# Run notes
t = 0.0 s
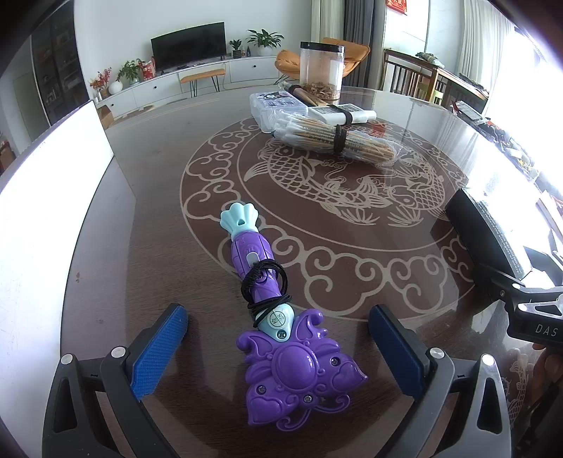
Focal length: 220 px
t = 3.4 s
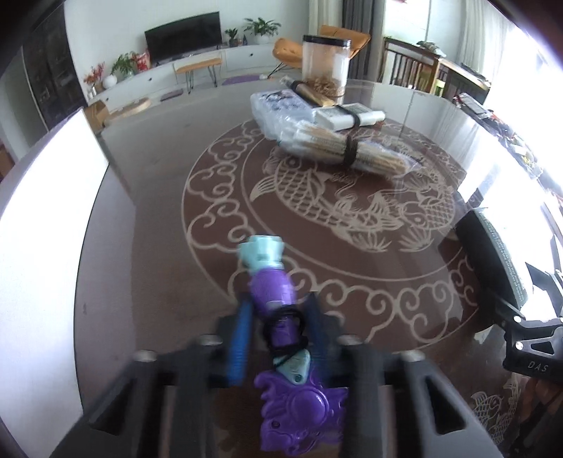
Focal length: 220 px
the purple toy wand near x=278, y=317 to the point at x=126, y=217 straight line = 174 mm.
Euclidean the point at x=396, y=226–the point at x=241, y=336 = 149 mm.
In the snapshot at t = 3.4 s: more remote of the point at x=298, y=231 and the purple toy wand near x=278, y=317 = The point at x=298, y=231.
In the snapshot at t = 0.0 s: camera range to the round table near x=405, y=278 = 125 mm.
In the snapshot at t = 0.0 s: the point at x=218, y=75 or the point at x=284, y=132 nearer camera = The point at x=284, y=132.
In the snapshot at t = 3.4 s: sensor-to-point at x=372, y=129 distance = 251 mm.
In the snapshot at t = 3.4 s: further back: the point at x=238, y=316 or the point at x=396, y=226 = The point at x=396, y=226.
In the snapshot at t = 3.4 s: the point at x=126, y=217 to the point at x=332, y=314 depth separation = 48 mm.
